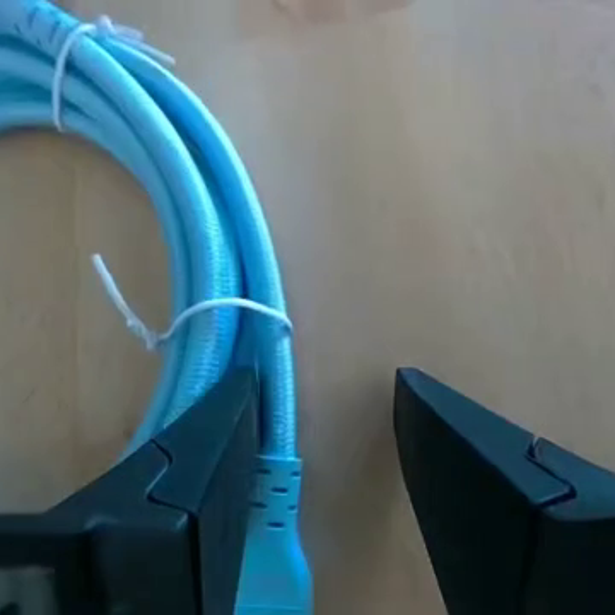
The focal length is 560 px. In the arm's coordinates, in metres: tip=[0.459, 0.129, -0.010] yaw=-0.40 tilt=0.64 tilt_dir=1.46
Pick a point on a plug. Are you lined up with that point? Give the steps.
Plug: pixel (274, 533)
Spot straight below the gripper: (339, 400)
Gap right in the picture: about -0.010 m
Gap up in the picture: about -0.023 m
Picture right, in the arm's axes = (cos(yaw), sin(yaw)) = (cos(-0.40), sin(-0.40)) = (0.921, -0.389)
Picture up, in the arm's axes = (-sin(yaw), cos(yaw)) = (0.389, 0.921)
Move = gap right * picture right + gap up * picture up = -0.010 * (0.921, -0.389) + (-0.023) * (0.389, 0.921) = (-0.018, -0.017) m
Goal = tip + move = (0.459, 0.129) + (-0.018, -0.017) = (0.441, 0.112) m
Length of the move = sqrt((-0.018)^2 + (-0.017)^2) = 0.025 m
Lined up (within 0.02 m)? 0.025 >= 0.02, so no
